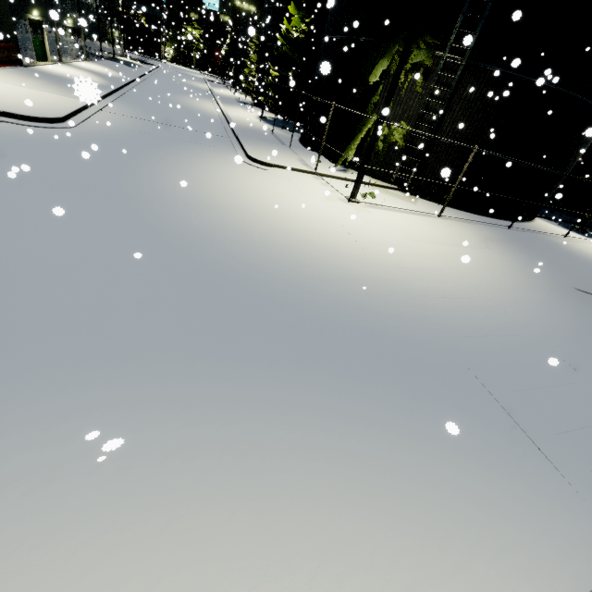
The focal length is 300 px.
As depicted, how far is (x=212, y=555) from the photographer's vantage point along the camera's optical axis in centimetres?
263

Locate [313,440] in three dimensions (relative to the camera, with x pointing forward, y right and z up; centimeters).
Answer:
(372, 21, -182)

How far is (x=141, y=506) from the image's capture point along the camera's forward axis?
2785 millimetres

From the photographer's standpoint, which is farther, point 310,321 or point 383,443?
point 310,321

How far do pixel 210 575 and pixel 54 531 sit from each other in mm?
1377

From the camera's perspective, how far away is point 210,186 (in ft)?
33.4

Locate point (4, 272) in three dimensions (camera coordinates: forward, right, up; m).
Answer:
(4.73, -4.66, 0.38)

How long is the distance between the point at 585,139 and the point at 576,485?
65.7ft

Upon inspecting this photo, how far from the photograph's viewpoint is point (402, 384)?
489 cm

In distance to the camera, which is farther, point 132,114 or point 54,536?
point 132,114

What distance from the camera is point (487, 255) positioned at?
1155 cm

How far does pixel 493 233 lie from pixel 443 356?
11506 millimetres

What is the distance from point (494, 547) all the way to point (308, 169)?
14.6 metres

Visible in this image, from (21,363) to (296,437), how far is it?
347 centimetres

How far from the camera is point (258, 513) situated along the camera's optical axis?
2.97 metres

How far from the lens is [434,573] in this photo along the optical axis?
2.93 m

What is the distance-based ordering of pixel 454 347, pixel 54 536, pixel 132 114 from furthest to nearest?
pixel 132 114, pixel 454 347, pixel 54 536

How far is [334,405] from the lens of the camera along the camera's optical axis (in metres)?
4.22

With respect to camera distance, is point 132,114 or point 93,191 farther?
point 132,114

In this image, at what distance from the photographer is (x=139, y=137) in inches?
510

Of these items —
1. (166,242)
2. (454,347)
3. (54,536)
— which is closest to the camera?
(54,536)

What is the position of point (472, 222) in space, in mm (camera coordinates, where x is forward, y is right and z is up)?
(14953, 8902, 3715)

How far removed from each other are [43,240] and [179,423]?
474 centimetres
